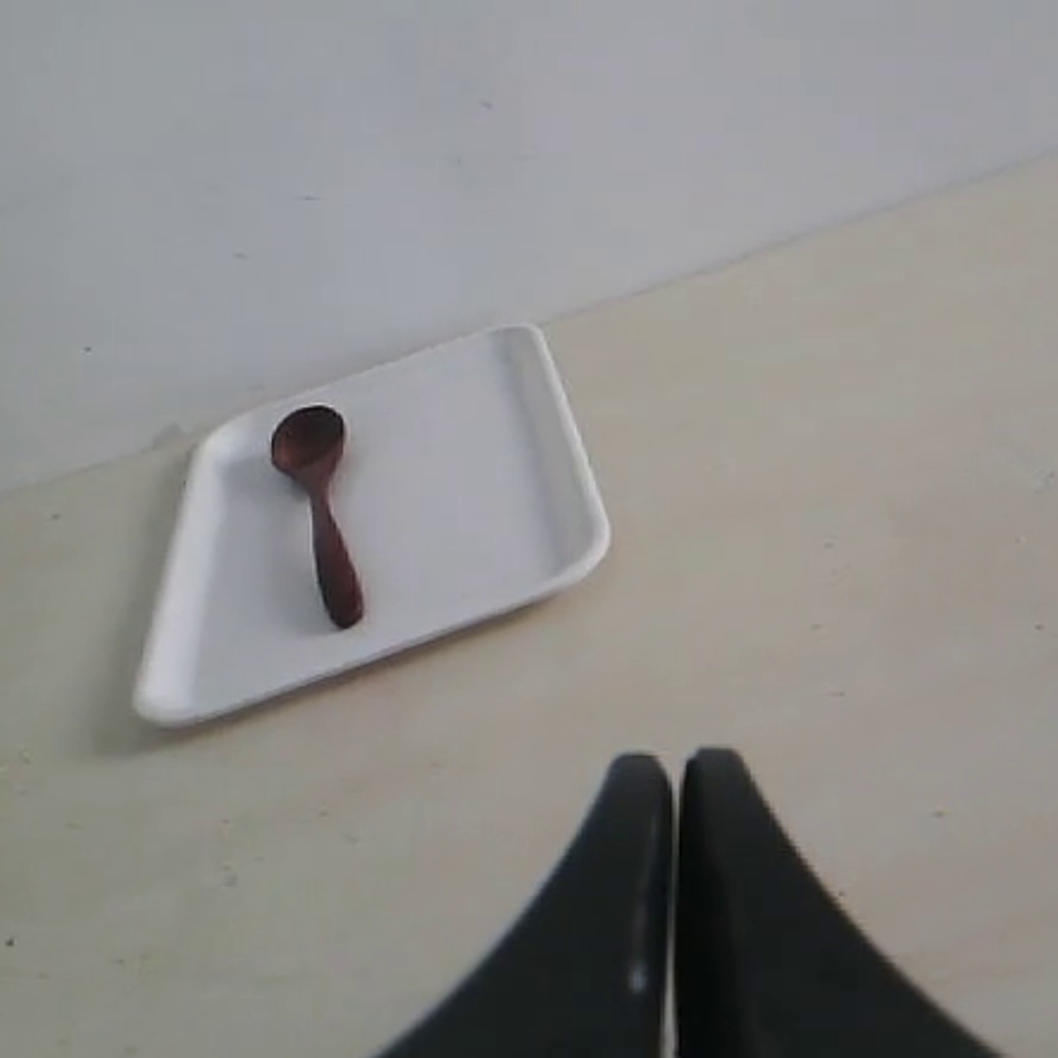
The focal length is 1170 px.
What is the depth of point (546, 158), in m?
0.623
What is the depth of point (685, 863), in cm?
9.5
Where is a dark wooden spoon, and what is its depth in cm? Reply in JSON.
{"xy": [308, 442], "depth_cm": 59.7}
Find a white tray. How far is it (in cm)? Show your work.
Location: (465, 499)
Edge pixels: (160, 589), (579, 443)
Apparent size = sqrt((579 - 160)^2 + (589 - 443)^2) = 444 px
Actual size: about 19.6 cm
Depth = focal length * actual size / apparent size = 1170 * 19.6 / 444 = 51.6 cm
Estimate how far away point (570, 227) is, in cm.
64.7
